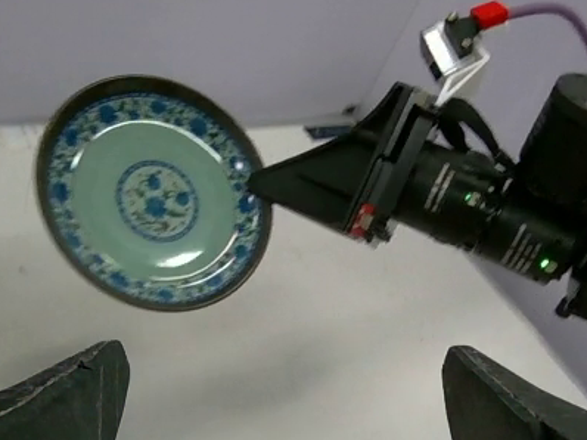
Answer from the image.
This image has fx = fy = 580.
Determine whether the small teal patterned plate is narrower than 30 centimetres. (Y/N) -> Y
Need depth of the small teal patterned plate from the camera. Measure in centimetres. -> Roughly 36.2 centimetres
